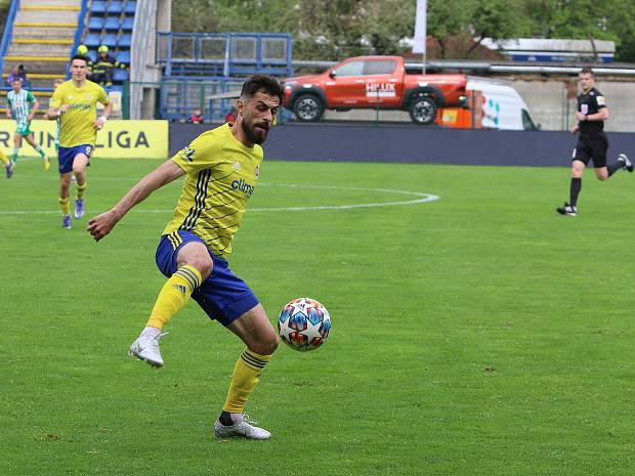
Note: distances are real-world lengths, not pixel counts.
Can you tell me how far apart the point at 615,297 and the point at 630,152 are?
29.2 m

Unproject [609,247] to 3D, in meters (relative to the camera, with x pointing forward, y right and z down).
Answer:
(17.51, 3.70, 0.12)

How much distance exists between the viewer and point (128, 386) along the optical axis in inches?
336

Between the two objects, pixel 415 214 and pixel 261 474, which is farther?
pixel 415 214

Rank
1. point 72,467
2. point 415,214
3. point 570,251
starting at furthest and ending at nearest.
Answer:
point 415,214
point 570,251
point 72,467

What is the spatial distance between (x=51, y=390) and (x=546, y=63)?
67969 millimetres

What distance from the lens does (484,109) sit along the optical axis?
46.2 metres

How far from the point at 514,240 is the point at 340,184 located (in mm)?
11168

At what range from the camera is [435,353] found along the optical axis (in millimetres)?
9865

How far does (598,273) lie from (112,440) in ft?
28.6

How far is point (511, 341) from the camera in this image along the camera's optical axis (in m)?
10.4

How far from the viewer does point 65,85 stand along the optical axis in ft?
62.8

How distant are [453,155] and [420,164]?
116 cm

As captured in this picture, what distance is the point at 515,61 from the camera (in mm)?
78019

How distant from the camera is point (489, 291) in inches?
521

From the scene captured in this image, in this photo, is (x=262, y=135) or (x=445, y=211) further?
(x=445, y=211)

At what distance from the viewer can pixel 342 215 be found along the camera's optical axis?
21452mm

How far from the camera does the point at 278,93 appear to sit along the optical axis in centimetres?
732

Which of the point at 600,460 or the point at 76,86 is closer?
the point at 600,460

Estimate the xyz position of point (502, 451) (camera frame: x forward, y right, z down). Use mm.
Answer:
(7038, 941, 1090)

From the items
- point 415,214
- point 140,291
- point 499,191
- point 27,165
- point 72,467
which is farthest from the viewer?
point 27,165

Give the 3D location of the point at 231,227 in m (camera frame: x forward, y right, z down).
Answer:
(7.52, -0.47, -0.06)

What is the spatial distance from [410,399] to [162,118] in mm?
36575
